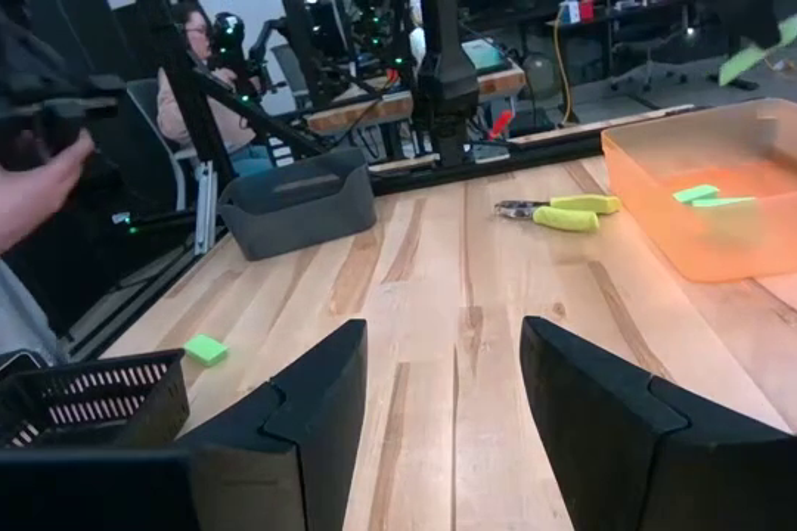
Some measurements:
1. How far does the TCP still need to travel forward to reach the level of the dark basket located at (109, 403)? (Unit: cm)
Around 21.2cm
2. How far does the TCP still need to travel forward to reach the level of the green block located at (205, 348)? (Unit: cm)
Around 28.3cm
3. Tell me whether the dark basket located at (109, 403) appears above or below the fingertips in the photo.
Below
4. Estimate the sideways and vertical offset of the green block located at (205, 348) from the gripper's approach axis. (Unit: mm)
Left by 194mm / down by 165mm
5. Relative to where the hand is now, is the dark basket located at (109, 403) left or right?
Left
